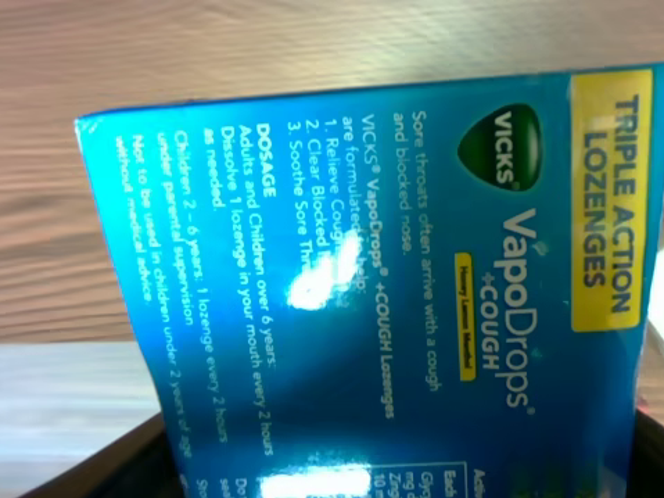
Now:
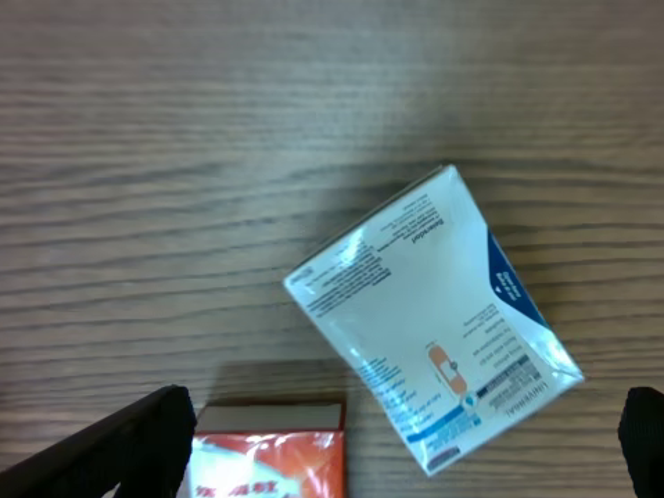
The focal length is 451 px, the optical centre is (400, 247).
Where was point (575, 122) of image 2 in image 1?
out of view
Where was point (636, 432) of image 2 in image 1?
on the gripper
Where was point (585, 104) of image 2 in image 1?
out of view
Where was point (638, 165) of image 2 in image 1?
out of view
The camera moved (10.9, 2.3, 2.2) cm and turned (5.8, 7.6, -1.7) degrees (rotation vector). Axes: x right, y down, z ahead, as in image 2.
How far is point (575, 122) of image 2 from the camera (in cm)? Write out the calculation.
Same point in image 1: out of view, so can't triangulate
Depth by eye ≈ 20.4 cm
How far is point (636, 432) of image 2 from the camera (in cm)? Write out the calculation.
Same point in image 1: it moves with the camera, so can't triangulate
Depth by eye ≈ 8.9 cm
